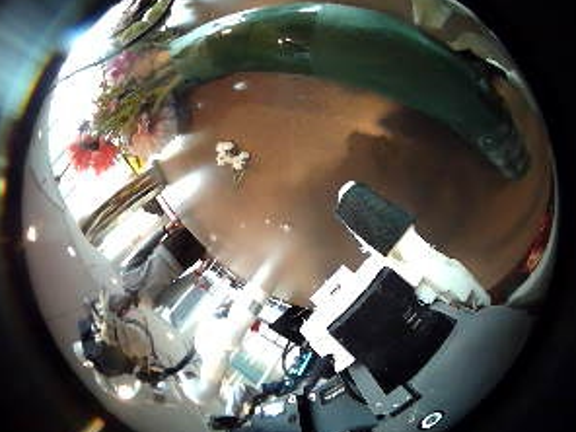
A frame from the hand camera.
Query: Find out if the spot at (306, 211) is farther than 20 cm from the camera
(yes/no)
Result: no
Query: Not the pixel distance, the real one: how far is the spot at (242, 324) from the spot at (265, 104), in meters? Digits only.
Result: 0.566
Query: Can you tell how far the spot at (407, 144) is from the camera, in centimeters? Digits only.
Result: 6.6
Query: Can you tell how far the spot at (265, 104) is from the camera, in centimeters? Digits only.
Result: 9.2
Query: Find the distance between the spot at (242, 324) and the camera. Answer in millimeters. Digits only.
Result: 413
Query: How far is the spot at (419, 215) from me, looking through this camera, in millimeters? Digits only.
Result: 86
